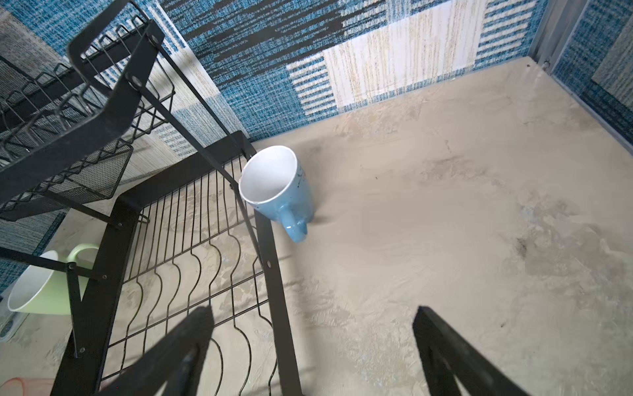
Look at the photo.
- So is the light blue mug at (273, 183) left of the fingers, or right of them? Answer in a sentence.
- To bring the tool in line with the light blue mug at (273, 183), nudge it left.
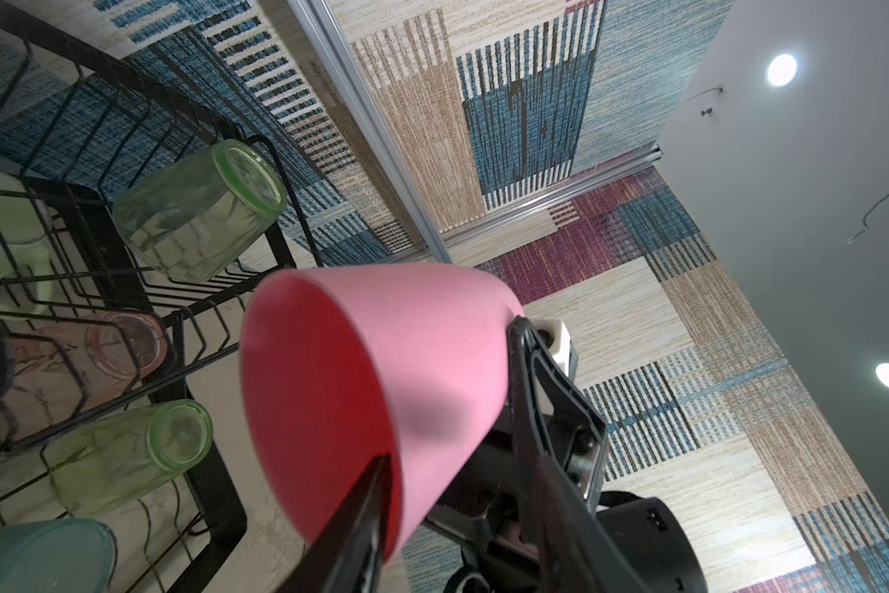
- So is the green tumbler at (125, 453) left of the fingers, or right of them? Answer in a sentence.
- To bring the tool in line with the green tumbler at (125, 453), nudge it left.
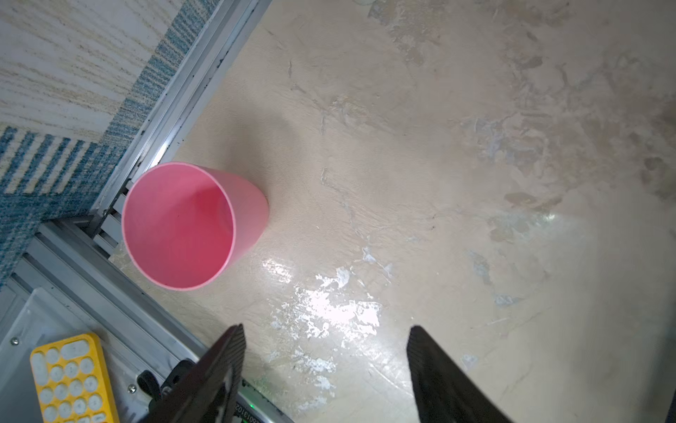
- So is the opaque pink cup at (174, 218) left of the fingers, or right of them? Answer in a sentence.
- To bring the tool in line with the opaque pink cup at (174, 218), nudge it left.
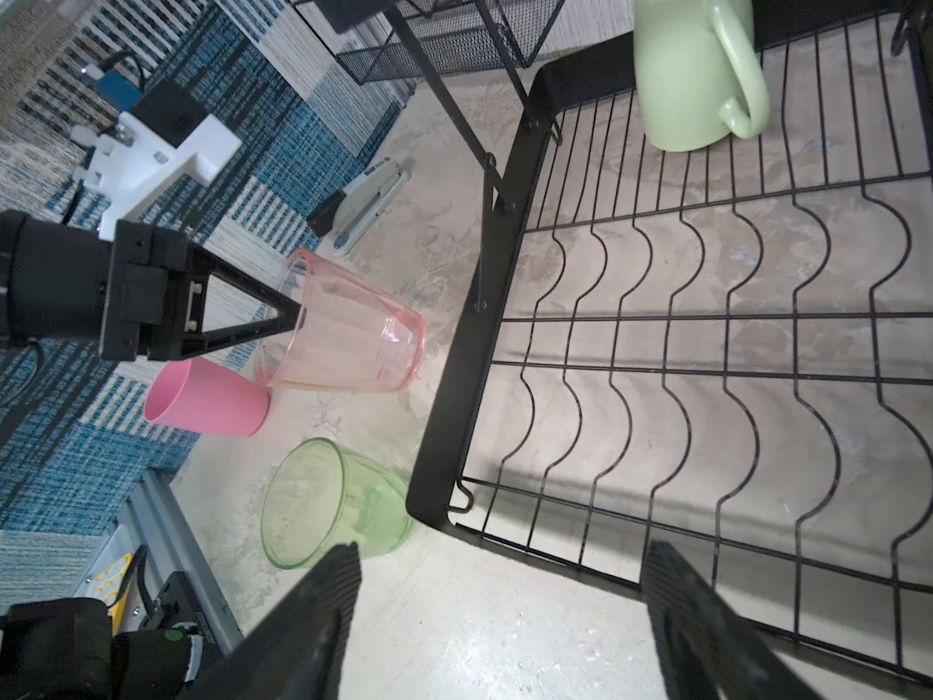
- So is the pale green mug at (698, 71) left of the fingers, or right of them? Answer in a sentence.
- To bring the tool in line with the pale green mug at (698, 71), nudge it right.
